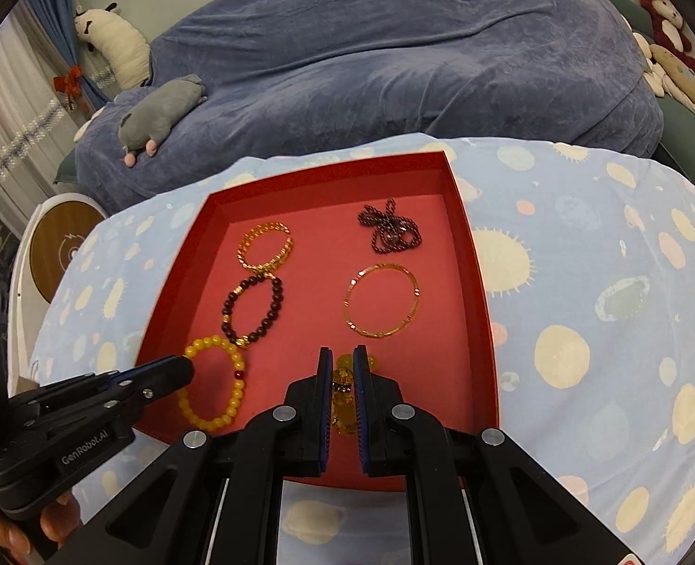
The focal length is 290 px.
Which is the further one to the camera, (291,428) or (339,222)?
(339,222)

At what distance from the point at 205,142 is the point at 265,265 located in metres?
0.743

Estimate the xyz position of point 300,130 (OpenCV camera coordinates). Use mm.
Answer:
(-123, -405, 690)

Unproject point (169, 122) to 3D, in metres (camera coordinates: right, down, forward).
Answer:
(-0.649, -0.588, 0.795)

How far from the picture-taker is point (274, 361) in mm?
206

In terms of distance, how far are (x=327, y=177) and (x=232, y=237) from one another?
125 millimetres

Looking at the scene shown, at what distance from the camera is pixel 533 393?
14.8cm

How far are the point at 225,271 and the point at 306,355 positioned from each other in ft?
0.428

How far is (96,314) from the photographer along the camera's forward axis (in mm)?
305

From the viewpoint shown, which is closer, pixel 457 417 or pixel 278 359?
pixel 457 417

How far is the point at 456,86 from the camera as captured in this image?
1.863 feet

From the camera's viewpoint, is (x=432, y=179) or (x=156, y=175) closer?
(x=432, y=179)

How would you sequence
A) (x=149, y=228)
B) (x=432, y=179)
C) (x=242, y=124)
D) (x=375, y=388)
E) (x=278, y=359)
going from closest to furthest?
(x=375, y=388) → (x=278, y=359) → (x=432, y=179) → (x=149, y=228) → (x=242, y=124)

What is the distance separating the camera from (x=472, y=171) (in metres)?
0.268

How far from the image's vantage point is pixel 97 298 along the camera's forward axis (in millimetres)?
325

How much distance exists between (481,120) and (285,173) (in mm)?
624

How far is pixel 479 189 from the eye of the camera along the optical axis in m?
0.252

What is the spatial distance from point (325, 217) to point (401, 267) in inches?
3.82

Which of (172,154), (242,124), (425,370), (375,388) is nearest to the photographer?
(375,388)

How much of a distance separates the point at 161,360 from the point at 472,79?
2.696 ft

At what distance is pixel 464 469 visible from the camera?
62mm

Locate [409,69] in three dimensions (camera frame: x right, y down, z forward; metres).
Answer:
(0.166, -0.559, 0.601)

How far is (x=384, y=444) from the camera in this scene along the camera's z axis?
7.0cm
